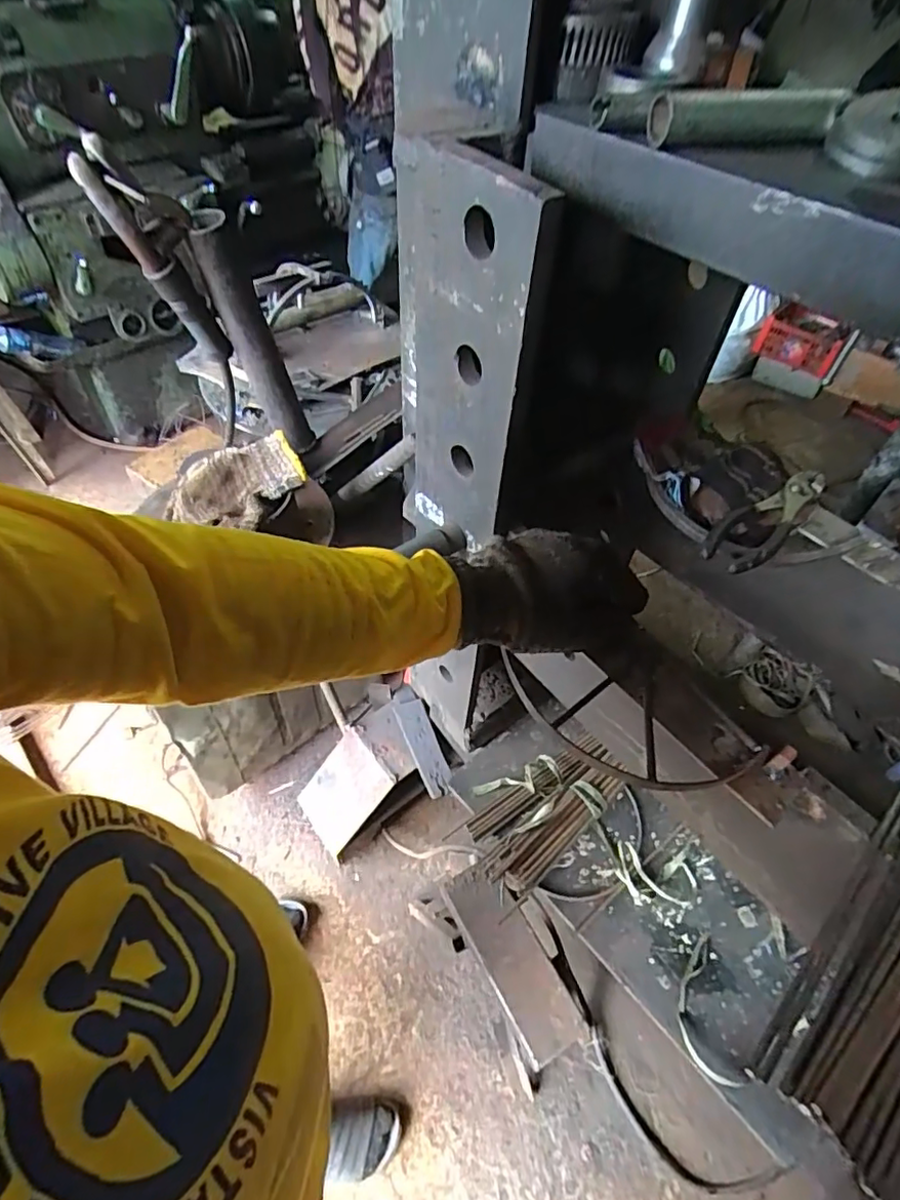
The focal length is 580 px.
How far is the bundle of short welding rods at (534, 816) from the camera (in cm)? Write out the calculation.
Edge pixels: (579, 761), (478, 876)
Real size parallel to the image plane ≈ 25.3 cm
Size in the image = √((579 - 478)² + (876 - 761)²) = 153 px
Distance from the camera = focal length · real size / size in the image = 580 · 25.3 / 153 = 95.9 cm
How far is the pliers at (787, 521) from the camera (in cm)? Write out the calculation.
Edge pixels: (728, 569), (822, 475)
Real size parallel to the image plane ≈ 12.9 cm
Size in the image = √((822 - 728)² + (569 - 475)²) = 133 px
Distance from the camera = focal length · real size / size in the image = 580 · 12.9 / 133 = 56.3 cm
